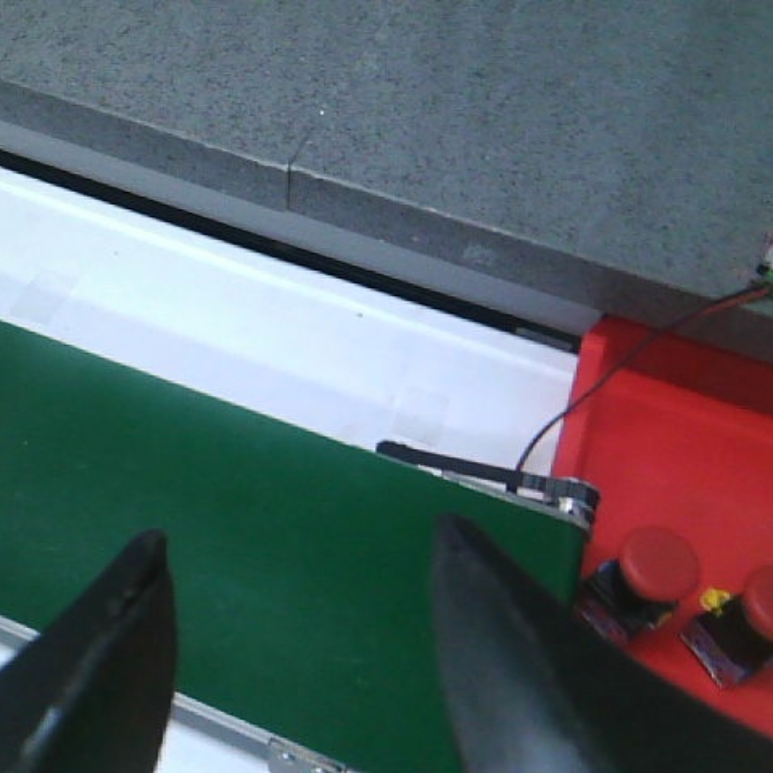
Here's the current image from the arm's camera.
Query: Planning a pinch grasp on the red button near (657, 559): how wide is it in cm? Tell me briefly.
Result: 3.5cm
Query: How far is the red tray near (693, 443) from where the picture was taken in cm? Tell me briefly.
Result: Estimated at 50.2cm.
Query: What is the depth value of the red button near (657, 559) in cm? Answer in a sentence.
Result: That's 37.7cm.
